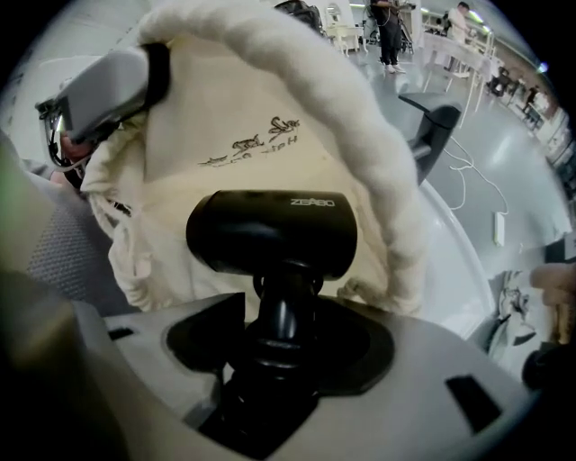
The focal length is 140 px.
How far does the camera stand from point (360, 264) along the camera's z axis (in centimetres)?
29.3

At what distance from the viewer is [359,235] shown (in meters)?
0.302
